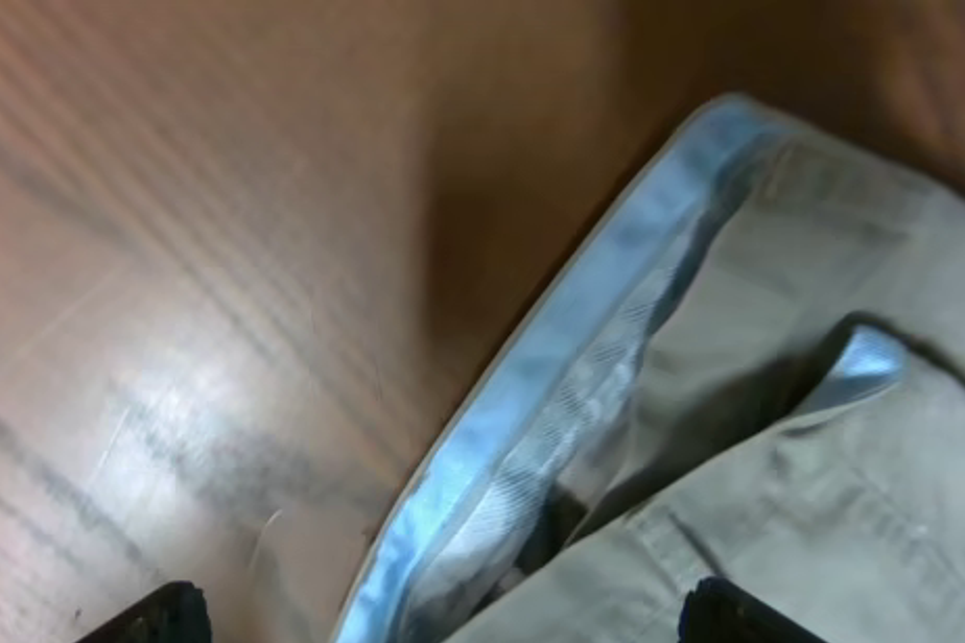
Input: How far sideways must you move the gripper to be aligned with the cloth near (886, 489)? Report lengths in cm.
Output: Maybe 13.6 cm right.
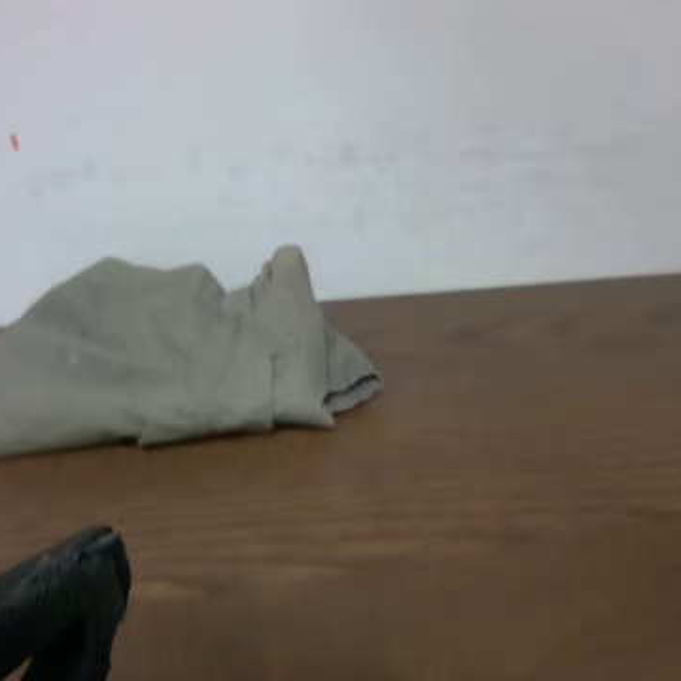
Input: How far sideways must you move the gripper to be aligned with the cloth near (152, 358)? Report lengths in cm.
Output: Maybe 19.1 cm left.
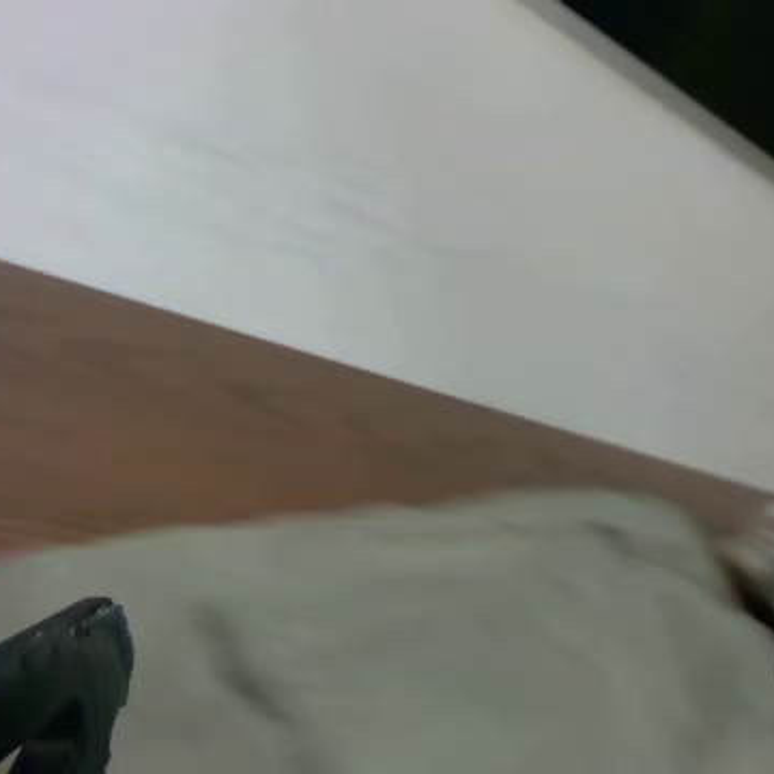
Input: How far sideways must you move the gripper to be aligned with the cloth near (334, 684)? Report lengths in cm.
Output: Maybe 5.6 cm left.
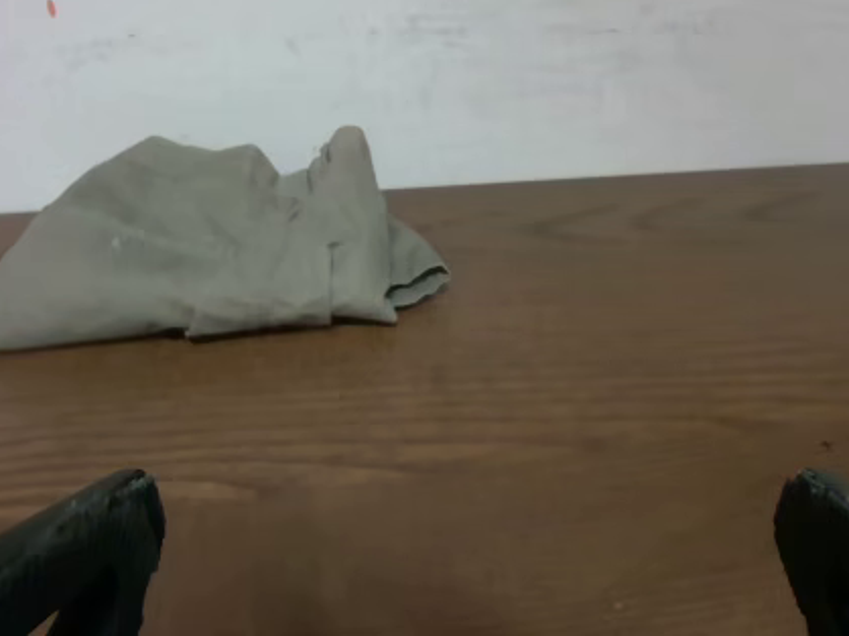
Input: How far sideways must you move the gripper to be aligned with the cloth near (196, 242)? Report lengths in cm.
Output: Maybe 18.5 cm left.
